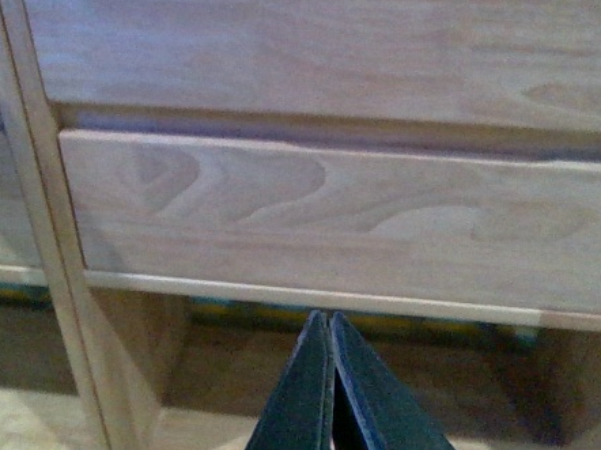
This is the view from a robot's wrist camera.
[request] Quick one: the spot at (437, 267) or the spot at (314, 419), which is farther out from the camera?
(a) the spot at (437, 267)
(b) the spot at (314, 419)
[reply] (a)
[request] What is the depth value of the shelf at (388, 218)?
(a) 43.8 cm
(b) 26.9 cm
(c) 71.4 cm
(d) 16.5 cm
[reply] (a)
[request] what depth is the spot at (397, 159) at
(a) 40.7 cm
(b) 21.1 cm
[reply] (a)
[request] In three-dimensional space, how far apart are the shelf at (388, 218) and the spot at (314, 419)?
(a) 37.4 cm
(b) 71.7 cm
[reply] (a)
[request] Let me know the depth of the spot at (172, 203).
(a) 45.1 cm
(b) 22.2 cm
[reply] (a)
[request] The spot at (139, 16) further away than the spot at (60, 104)?
(a) No
(b) Yes
[reply] (a)
